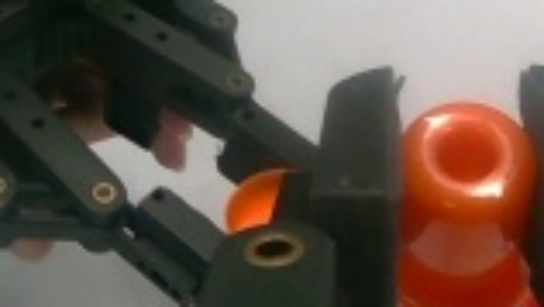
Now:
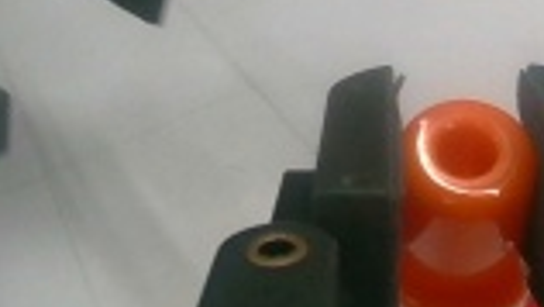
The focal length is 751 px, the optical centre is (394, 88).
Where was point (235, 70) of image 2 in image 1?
hidden
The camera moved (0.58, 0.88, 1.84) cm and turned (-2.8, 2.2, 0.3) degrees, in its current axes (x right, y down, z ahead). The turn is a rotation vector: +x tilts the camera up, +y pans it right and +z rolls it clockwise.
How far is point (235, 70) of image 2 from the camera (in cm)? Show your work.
Same point in image 1: hidden, so can't triangulate
Depth: about 34.5 cm
